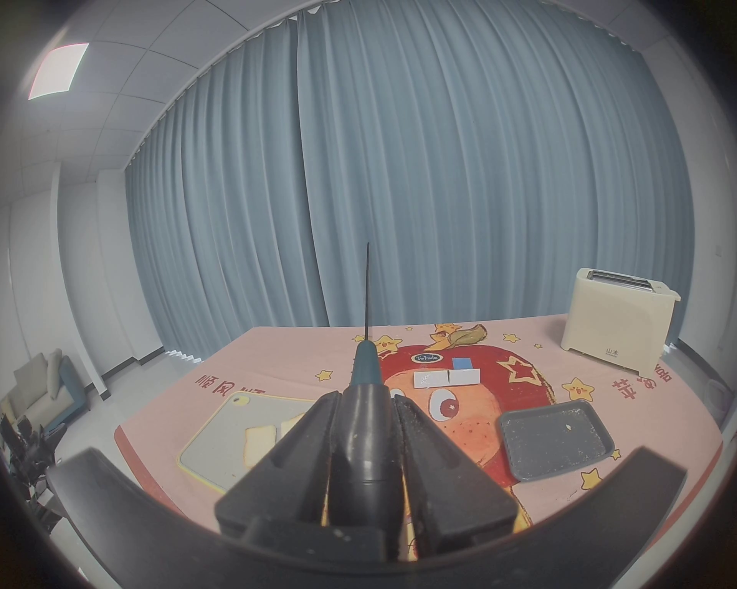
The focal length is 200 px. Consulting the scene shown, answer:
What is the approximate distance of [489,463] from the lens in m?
0.18

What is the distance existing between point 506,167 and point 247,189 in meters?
1.41

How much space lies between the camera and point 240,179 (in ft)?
3.26

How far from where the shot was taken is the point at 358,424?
2.40 inches

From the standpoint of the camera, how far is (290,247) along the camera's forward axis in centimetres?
108.3

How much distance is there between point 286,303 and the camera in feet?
4.06

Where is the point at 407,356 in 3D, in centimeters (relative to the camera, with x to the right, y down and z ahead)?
(8.3, 13.7, 42.8)

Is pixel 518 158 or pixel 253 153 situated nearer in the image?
pixel 518 158

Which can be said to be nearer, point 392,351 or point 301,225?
point 392,351

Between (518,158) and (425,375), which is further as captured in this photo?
(518,158)

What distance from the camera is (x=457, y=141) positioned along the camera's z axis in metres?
0.71

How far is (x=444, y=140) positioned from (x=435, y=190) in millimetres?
247

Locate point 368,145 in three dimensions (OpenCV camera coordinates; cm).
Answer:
(-0.4, -72.9, 83.0)

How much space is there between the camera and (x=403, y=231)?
93.1 cm

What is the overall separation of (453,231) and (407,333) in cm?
60.2

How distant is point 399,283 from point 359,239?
0.30 metres

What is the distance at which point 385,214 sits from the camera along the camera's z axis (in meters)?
0.93

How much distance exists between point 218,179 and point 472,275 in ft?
5.54

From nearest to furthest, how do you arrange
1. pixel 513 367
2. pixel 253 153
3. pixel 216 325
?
pixel 513 367 < pixel 253 153 < pixel 216 325

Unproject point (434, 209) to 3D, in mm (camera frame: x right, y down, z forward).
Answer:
(300, -400, 857)

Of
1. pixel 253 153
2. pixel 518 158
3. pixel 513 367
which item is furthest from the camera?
pixel 253 153

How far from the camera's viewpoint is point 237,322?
4.702ft

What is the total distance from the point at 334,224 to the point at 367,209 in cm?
19.1
